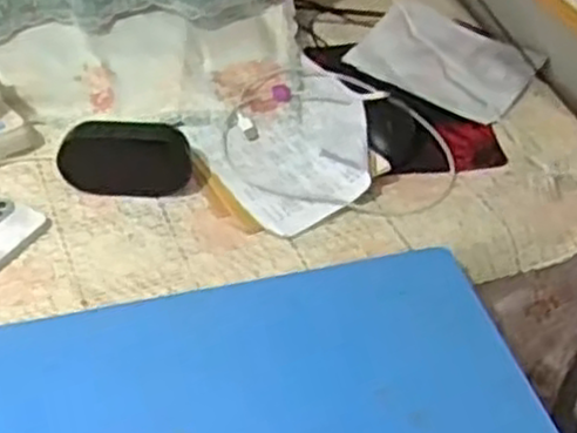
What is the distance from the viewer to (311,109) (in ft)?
3.39

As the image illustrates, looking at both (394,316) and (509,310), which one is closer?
(394,316)

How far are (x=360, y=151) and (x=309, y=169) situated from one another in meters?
0.06

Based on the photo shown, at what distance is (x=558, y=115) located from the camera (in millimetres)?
1036

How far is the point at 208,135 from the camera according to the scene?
1004mm

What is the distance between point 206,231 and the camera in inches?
35.42

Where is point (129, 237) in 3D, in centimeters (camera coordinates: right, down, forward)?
(-16.3, 2.2, 89.4)

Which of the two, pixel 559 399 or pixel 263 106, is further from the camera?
pixel 559 399

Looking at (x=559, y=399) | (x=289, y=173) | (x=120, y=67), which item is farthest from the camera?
(x=559, y=399)

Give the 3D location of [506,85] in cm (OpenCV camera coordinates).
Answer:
(26.5, -16.0, 108.9)

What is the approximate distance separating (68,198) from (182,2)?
293mm

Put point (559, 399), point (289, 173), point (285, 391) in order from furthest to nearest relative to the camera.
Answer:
point (559, 399) → point (289, 173) → point (285, 391)

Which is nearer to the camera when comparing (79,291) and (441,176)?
(79,291)

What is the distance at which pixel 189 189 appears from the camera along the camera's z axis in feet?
3.07

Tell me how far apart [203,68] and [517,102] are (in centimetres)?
38.4

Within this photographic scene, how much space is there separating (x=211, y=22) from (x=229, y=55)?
0.153 feet

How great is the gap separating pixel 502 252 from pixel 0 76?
61.2cm

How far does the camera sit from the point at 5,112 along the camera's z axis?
39.74 inches

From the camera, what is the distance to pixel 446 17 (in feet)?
4.08

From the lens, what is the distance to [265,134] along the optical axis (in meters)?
1.01

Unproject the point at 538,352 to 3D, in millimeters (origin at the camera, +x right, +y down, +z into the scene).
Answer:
(307, 167, 1092)

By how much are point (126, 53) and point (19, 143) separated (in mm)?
194

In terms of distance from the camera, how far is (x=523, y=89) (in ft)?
3.56
